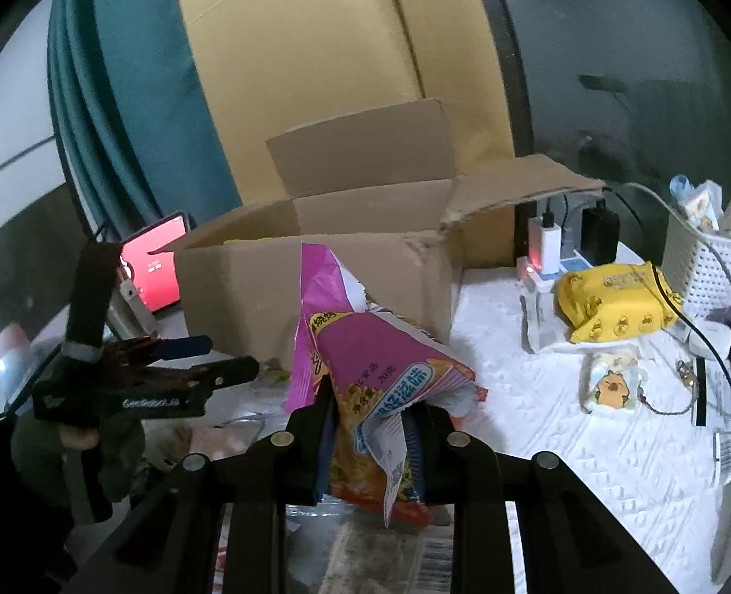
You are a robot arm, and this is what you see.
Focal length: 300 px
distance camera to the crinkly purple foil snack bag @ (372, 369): 10 centimetres
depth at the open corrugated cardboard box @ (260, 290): 22 centimetres
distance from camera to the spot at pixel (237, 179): 43 centimetres
